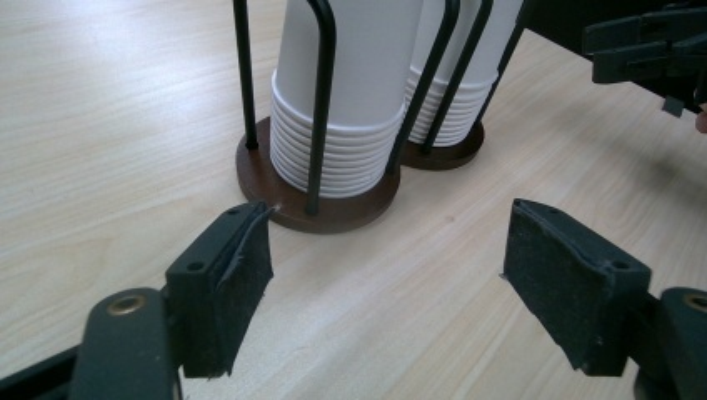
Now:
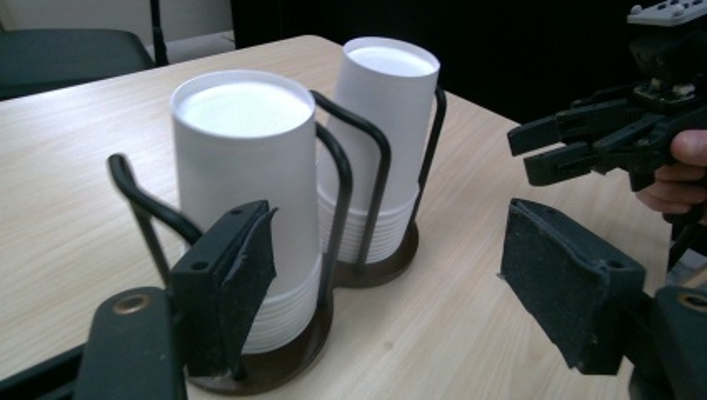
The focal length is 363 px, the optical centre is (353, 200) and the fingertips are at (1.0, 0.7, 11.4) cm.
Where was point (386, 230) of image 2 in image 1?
[462, 108]
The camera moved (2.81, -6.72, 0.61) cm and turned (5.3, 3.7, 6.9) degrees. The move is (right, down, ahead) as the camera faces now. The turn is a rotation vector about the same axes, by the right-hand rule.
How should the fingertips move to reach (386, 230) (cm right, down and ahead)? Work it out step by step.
Same point in image 1: (462, 108)
Lens distortion: small
Without the rotation = (462, 108) rotated by (-5.3, -3.7, -6.9) degrees = (426, 134)
Parallax in y = 134 - 230 = -96 px
Pixels from centre = 134 - 200 = -66 px
Depth = (focal length · move down - pixels from centre · move ahead) / parallax = (363 · (-6.72) - (-66) · 0.61) / (-96) = (-2439.36 - (-40.26)) / (-96) = -2399.1 / (-96) = 25.0 cm
Right of the camera = (x - centre x) · depth / focal length = (386 - 353) · 25.0 / 363 = 2.3 cm
Down from the camera = (y - centre y) · depth / focal length = (230 - 200) · 25.0 / 363 = 2.1 cm
From the fingertips = (right, down, depth) - fingertips = (2.3, 2.1, 25.0) - (1.0, 0.7, 11.4) = (1.3, 1.4, 13.6) cm
Between the fingers? no
